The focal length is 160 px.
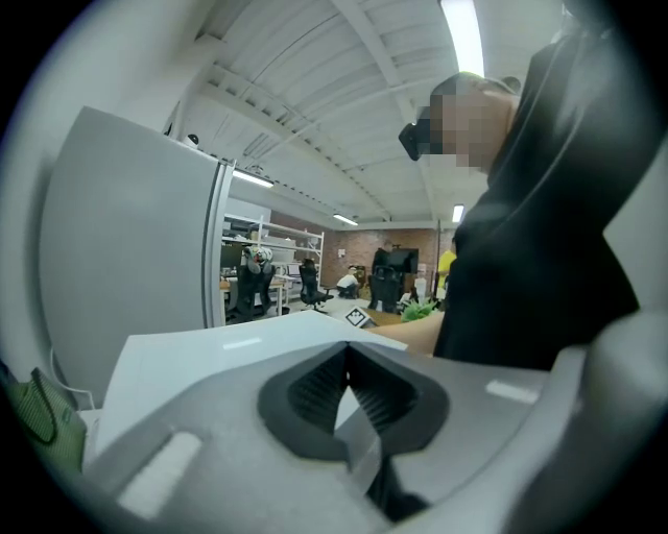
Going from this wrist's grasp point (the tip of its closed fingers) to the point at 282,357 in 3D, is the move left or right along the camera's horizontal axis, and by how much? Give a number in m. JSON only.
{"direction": "left", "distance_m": 0.039}

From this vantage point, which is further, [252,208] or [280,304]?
[252,208]

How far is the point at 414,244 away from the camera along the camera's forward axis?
400.9cm

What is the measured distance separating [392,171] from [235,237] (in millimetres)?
3171

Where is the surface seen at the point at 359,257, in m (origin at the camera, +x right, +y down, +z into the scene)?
(0.605, -0.149, 4.470)

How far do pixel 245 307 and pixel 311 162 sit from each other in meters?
2.353

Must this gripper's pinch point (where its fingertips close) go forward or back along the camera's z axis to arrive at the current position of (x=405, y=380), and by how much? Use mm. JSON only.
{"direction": "back", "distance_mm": 56}

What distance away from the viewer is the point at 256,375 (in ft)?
0.186

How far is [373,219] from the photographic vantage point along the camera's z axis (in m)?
4.484

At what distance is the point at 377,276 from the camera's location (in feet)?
7.459

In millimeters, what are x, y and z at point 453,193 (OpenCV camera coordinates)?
(2518, -1511, 2826)

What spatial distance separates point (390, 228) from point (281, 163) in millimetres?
3193

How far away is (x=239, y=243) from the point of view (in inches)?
105.18

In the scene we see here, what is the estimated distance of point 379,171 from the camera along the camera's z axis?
265.7 cm

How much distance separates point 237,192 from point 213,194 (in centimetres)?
369.0

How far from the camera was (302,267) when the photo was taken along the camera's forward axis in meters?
2.625

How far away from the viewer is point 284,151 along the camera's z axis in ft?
7.285

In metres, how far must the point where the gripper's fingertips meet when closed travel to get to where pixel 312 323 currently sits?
0.284

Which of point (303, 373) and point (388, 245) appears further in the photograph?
point (388, 245)

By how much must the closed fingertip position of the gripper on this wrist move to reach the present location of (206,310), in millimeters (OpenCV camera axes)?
(-444, 106, 305)

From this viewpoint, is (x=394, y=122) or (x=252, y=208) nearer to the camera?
(x=394, y=122)

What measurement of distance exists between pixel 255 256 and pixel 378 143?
2.277 meters

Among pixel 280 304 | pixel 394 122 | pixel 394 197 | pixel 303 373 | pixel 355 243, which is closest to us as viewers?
pixel 303 373

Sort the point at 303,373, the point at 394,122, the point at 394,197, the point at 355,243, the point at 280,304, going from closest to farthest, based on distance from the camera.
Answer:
1. the point at 303,373
2. the point at 394,122
3. the point at 280,304
4. the point at 394,197
5. the point at 355,243

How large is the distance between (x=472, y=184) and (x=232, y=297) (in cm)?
438.3

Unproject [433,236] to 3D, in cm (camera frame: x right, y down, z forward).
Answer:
(258.1, -70.7, 385.4)

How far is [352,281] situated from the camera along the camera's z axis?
150.57 inches
